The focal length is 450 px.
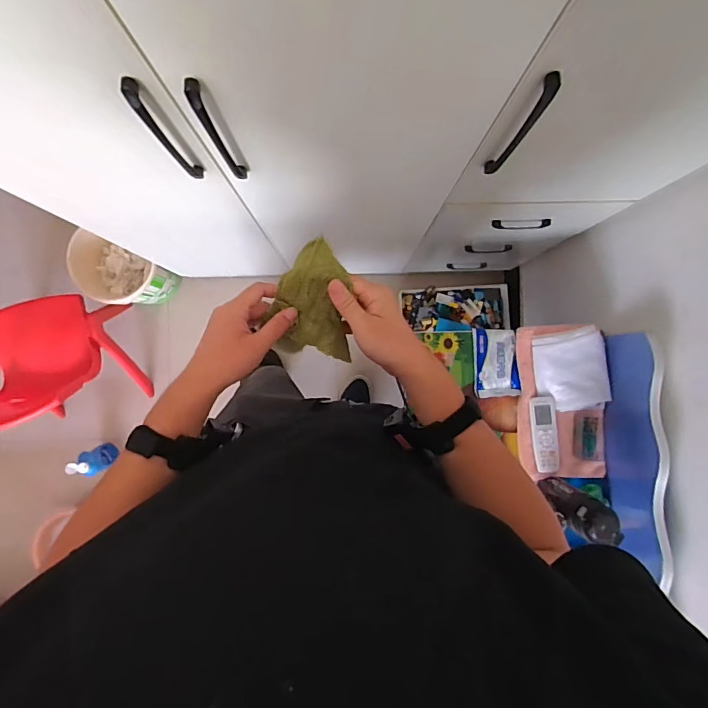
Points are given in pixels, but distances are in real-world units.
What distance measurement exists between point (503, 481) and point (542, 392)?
54.1cm

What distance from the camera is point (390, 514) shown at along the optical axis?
0.341 m

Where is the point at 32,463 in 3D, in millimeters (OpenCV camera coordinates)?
(-1185, 402, 1647)

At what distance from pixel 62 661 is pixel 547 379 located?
0.919m

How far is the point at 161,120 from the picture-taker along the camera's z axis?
522 millimetres

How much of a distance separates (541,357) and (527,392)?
80mm

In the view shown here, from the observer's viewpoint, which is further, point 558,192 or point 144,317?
point 144,317

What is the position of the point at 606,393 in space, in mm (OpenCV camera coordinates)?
(526, 82, 931)

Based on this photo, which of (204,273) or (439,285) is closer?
(204,273)

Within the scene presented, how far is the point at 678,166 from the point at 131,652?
36.73 inches

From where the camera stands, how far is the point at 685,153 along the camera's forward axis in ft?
2.335

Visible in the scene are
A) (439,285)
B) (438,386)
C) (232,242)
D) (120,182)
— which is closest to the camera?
(438,386)

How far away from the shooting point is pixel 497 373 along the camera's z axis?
962 millimetres

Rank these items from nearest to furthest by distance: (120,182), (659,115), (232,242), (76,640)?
(76,640) < (659,115) < (120,182) < (232,242)

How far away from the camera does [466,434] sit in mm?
484

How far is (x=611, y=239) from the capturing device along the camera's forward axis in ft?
3.031

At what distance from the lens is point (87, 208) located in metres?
0.907

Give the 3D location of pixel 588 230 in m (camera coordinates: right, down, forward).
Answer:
(0.516, -0.273, 0.987)

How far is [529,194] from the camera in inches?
40.68

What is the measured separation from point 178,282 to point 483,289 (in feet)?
3.335

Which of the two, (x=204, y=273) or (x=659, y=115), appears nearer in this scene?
(x=659, y=115)

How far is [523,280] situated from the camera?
4.458ft

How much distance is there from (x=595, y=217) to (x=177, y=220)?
0.936 m
